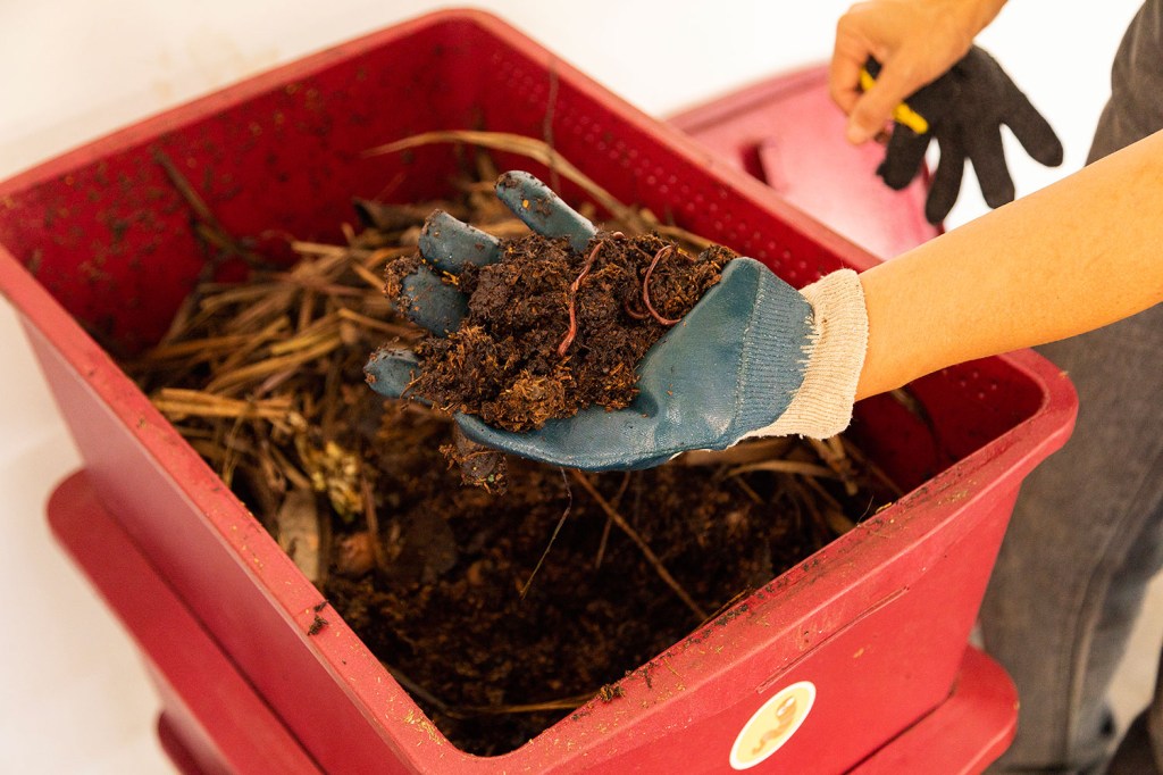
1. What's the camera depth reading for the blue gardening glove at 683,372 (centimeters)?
67 centimetres
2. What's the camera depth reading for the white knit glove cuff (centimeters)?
68 centimetres
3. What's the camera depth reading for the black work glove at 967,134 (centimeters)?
84 centimetres
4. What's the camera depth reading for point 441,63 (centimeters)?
99 centimetres
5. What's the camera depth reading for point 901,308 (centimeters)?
68 centimetres
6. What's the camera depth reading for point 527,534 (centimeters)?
80 centimetres
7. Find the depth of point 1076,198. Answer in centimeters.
64 centimetres
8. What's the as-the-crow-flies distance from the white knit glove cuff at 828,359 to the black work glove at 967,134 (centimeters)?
24 centimetres
